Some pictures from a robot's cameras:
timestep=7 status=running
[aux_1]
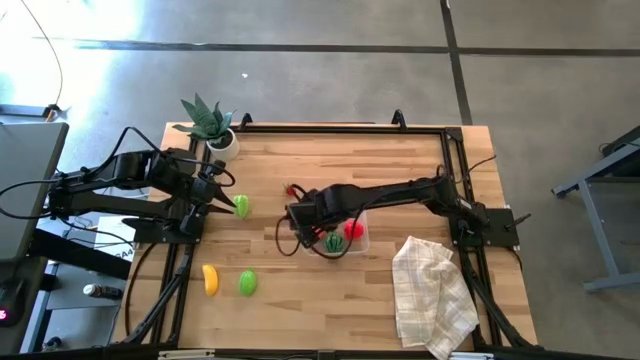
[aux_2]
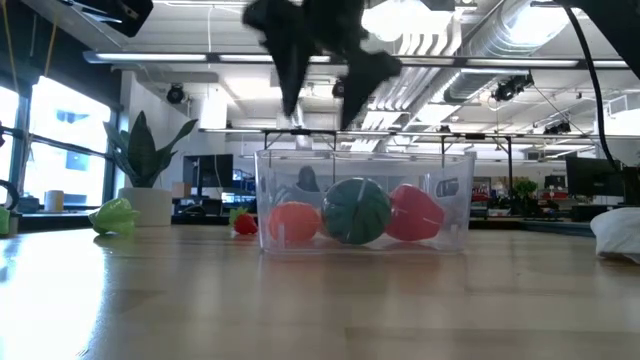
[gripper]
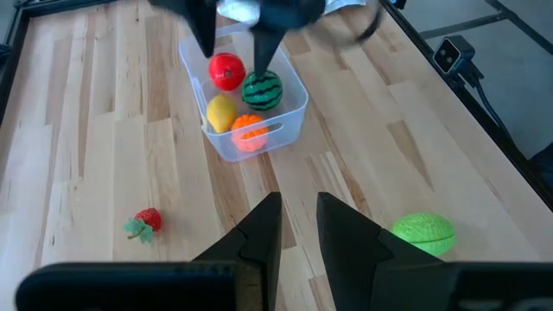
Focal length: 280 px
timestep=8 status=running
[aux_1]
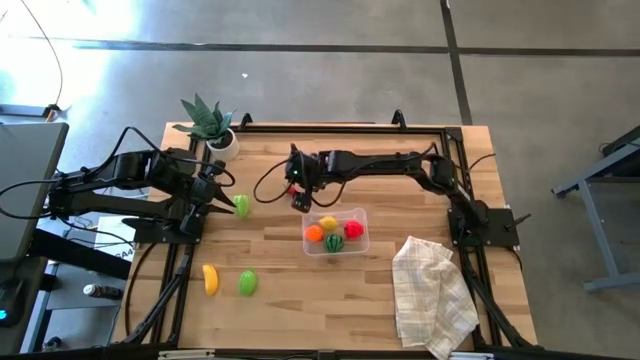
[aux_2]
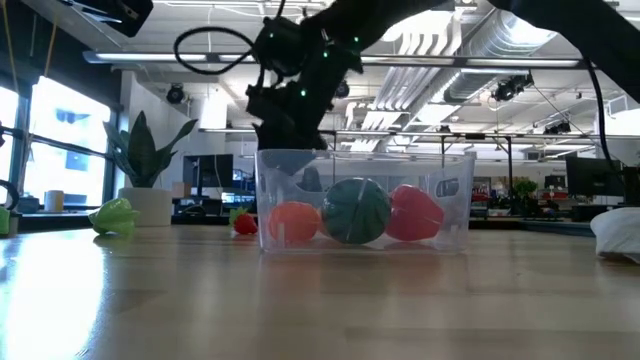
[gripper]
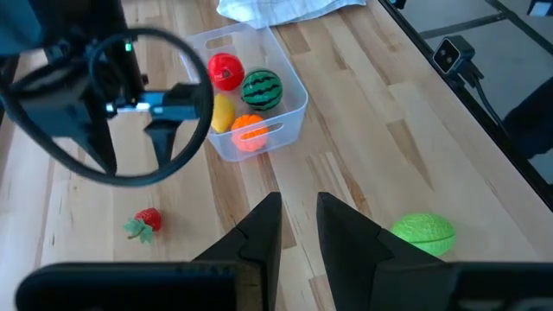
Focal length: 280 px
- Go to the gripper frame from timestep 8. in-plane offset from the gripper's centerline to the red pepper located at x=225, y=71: left by 95 millimetres; up by 34 millimetres
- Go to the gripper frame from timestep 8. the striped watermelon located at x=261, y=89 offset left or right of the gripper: left by 36 millimetres
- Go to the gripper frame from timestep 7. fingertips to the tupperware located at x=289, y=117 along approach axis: 248 millimetres
